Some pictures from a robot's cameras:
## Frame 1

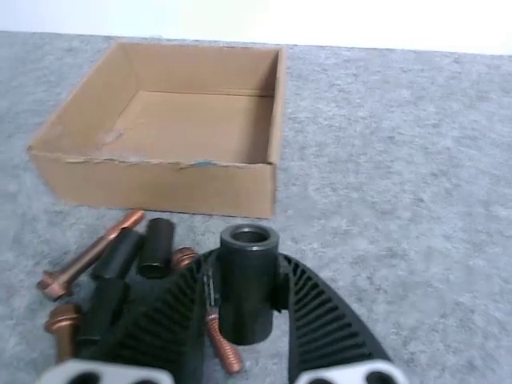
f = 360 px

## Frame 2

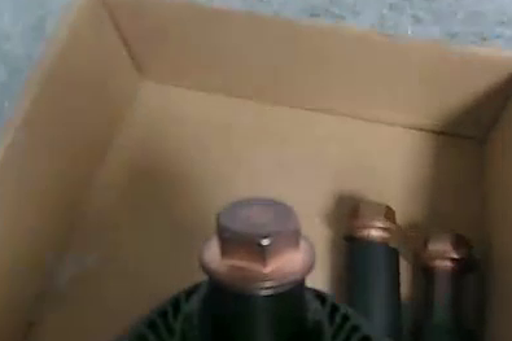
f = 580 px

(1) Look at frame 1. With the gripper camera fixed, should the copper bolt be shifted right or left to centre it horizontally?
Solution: Right
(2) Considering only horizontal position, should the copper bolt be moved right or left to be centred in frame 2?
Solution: Left
